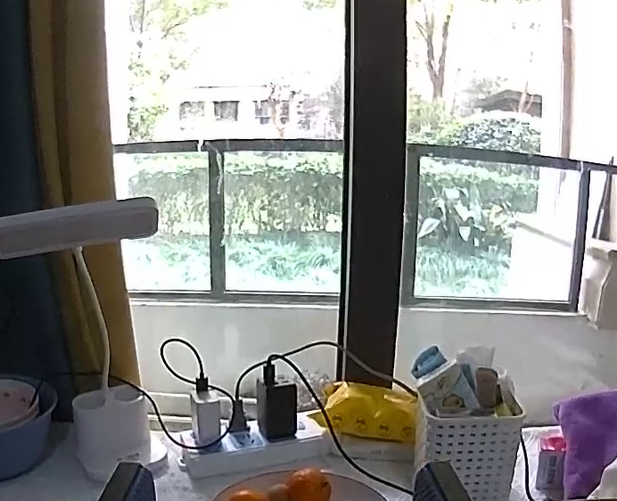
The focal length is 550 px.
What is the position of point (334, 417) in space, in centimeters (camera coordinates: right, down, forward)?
(3.1, 19.0, 60.8)

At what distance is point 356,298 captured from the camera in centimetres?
67.1

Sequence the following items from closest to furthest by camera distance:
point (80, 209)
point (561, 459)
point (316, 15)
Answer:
point (80, 209), point (561, 459), point (316, 15)

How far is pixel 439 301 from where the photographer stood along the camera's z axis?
2.172 m

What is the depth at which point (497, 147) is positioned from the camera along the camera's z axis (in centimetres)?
206.8

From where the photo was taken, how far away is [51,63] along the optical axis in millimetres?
502

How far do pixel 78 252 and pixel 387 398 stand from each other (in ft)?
1.247

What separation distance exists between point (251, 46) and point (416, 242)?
62.72 inches

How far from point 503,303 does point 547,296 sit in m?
0.232

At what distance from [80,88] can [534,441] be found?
0.641 metres

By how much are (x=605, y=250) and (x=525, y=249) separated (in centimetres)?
35.1

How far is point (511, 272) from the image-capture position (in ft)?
7.308

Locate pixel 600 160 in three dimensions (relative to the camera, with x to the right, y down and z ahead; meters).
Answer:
(1.203, -0.404, 2.033)

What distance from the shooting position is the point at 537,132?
204.4 centimetres

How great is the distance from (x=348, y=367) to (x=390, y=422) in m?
0.110

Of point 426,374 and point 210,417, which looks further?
point 210,417

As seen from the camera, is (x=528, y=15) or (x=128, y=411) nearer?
(x=128, y=411)

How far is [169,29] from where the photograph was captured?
2.231ft

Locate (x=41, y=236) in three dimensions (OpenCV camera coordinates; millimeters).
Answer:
(-224, -17, 425)

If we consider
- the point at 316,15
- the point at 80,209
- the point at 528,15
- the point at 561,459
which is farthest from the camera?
the point at 528,15

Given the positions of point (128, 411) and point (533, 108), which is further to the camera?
point (533, 108)

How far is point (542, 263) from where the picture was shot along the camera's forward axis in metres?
2.203

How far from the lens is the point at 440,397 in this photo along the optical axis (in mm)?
495
